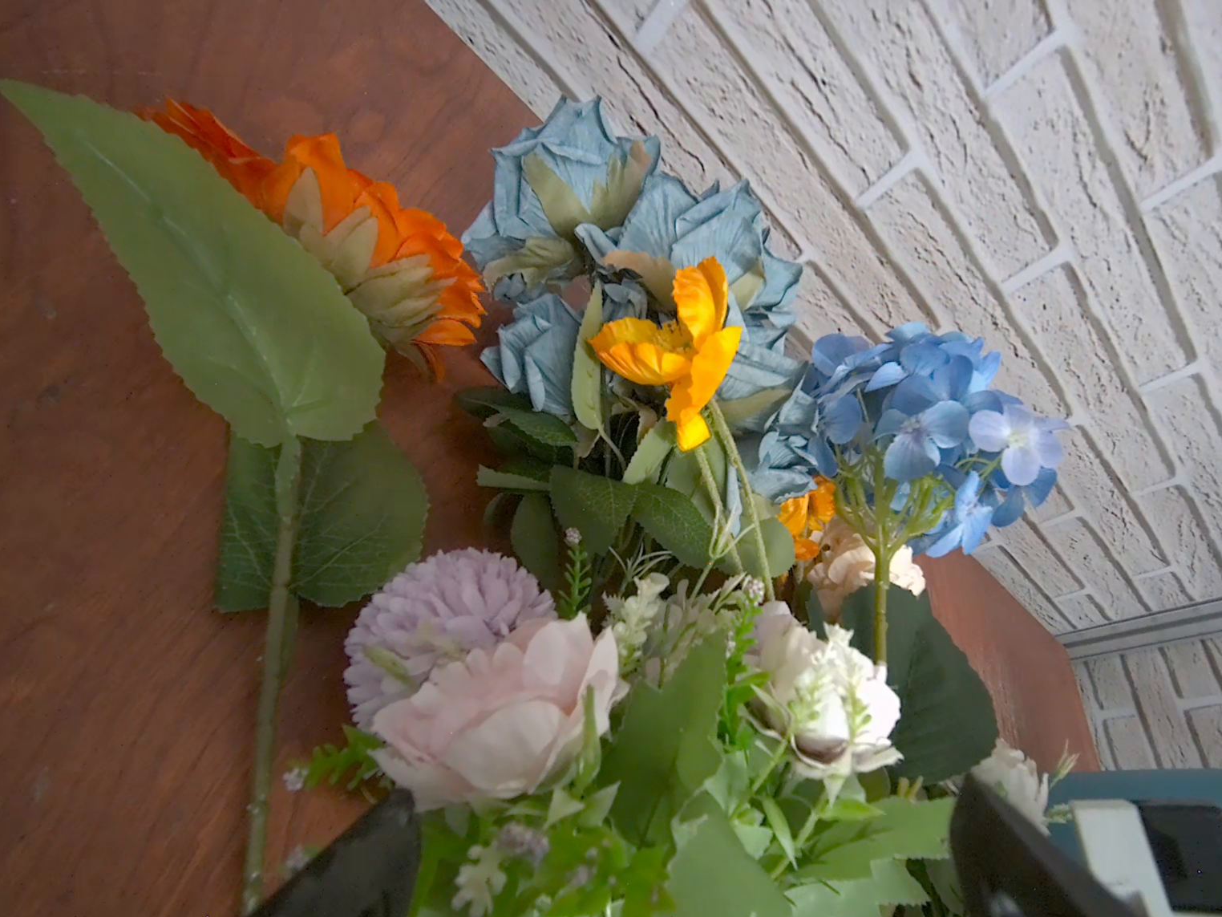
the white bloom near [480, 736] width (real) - 4 centimeters
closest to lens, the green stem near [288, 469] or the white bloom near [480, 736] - the white bloom
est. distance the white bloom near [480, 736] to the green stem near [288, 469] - 11 centimeters
